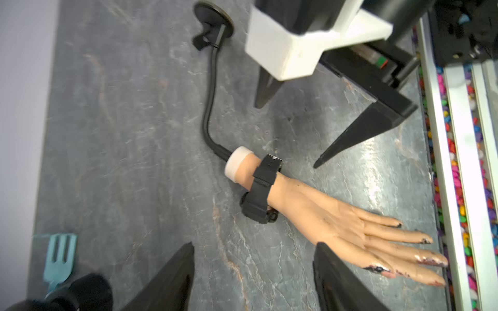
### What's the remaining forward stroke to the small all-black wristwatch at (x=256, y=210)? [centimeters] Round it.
9 centimeters more.

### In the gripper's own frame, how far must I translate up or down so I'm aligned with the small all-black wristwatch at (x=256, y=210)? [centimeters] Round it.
It's 6 centimeters down.

